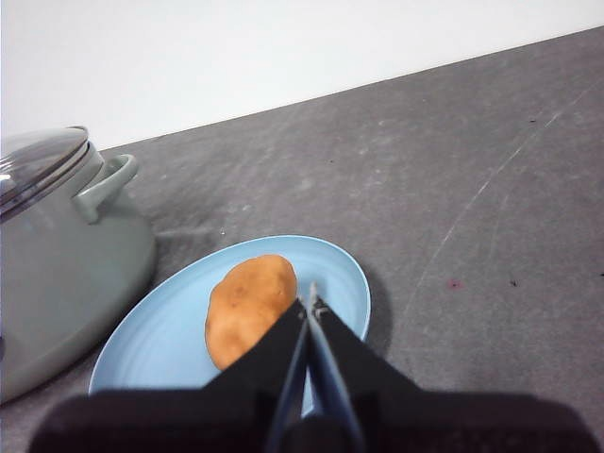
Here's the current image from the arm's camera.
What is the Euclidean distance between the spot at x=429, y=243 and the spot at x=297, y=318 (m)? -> approx 0.251 m
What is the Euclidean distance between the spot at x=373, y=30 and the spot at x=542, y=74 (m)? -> approx 0.275 m
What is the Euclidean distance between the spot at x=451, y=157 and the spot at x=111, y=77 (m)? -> approx 0.715 m
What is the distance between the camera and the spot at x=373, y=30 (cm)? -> It's roughly 69.8 cm from the lens.
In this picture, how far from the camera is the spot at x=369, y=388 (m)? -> Roughly 0.080 m.
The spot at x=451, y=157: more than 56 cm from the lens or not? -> No.
